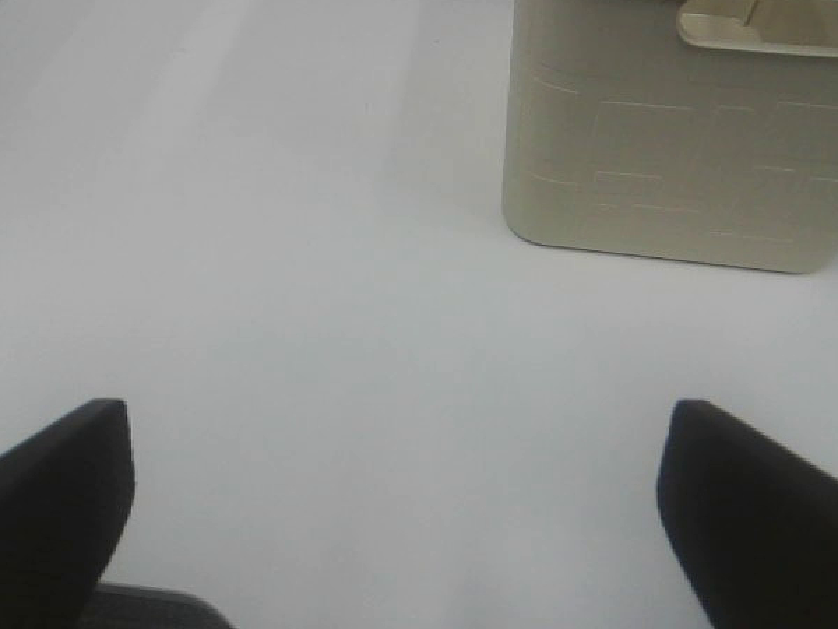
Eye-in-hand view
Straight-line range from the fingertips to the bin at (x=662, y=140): 31.1 centimetres.
